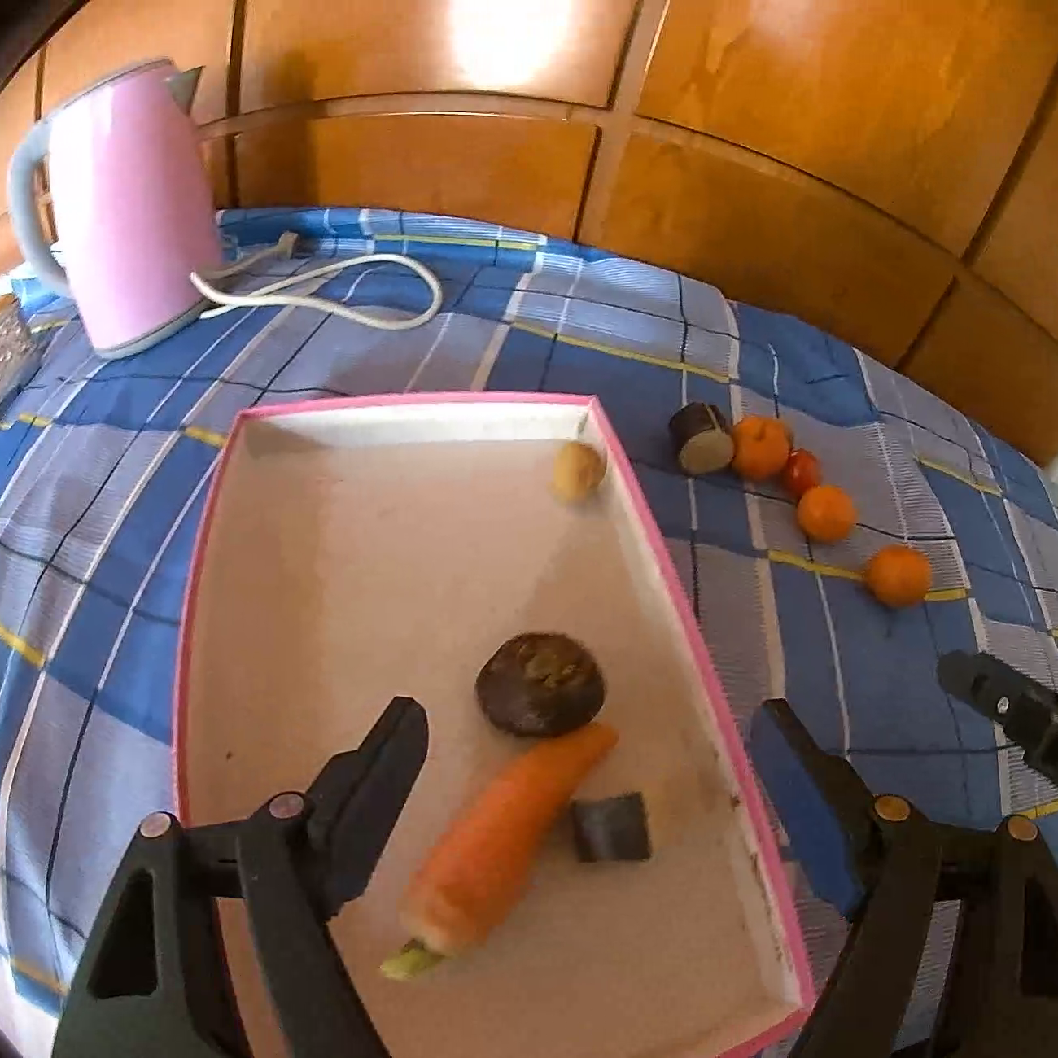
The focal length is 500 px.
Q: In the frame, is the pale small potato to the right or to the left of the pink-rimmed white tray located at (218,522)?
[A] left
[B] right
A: B
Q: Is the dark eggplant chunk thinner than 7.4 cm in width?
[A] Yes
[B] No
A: A
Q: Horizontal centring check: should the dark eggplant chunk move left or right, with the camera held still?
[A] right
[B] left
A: B
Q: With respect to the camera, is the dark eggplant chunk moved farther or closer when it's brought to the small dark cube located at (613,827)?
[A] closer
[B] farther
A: A
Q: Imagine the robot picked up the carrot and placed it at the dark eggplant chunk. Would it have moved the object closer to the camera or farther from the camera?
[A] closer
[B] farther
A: B
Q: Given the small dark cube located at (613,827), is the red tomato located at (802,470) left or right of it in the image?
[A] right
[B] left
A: A
